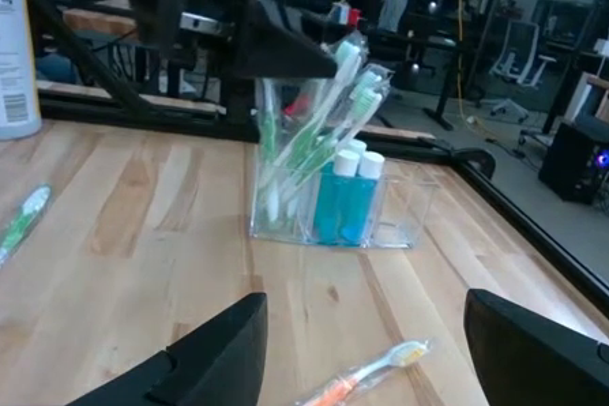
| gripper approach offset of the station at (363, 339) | 7.9 in |
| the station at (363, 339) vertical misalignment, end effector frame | down: 5.4 in |
